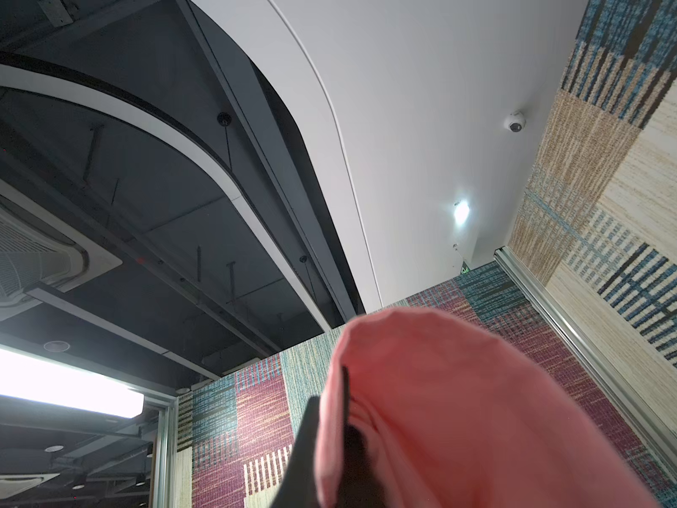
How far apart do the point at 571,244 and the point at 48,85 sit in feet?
5.606

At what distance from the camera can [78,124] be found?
1884 millimetres

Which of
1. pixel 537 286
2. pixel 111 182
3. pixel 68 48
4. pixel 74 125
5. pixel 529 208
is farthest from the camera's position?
pixel 111 182

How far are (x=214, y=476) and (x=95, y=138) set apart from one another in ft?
7.548

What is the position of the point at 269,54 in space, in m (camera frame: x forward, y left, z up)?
(1.240, 0.307, 0.822)

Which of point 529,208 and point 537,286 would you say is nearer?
point 529,208

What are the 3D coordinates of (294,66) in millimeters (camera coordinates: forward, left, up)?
(1307, 206, 810)

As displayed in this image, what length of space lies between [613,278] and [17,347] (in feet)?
3.546

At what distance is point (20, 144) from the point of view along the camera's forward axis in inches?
57.74

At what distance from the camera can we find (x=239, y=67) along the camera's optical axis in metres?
1.658

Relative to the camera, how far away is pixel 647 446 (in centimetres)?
56.8

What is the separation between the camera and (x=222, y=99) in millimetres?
2088

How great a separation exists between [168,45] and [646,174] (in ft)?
7.579

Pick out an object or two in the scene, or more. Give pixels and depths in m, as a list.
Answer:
- strip light (29, 374): 0.504 m

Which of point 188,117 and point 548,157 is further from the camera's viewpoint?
point 188,117

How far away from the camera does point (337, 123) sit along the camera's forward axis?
1.588m

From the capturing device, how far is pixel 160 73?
6.074 ft

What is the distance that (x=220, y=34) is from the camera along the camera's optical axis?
151.9 centimetres
